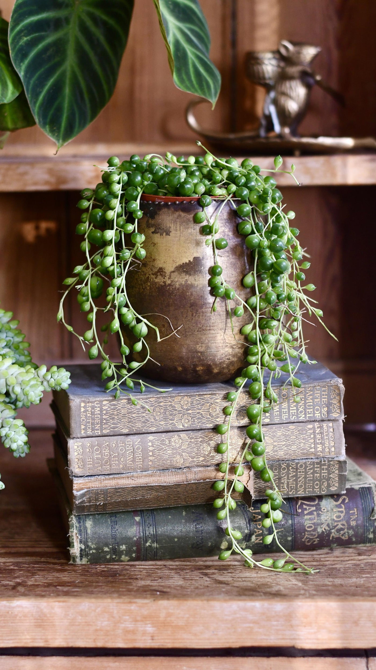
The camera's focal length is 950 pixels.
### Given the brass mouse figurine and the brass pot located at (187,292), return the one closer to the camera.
the brass pot

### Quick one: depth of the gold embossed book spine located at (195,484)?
approximately 584 millimetres

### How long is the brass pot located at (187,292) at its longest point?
approximately 111 millimetres

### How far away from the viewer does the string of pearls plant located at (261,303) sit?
approximately 573 millimetres

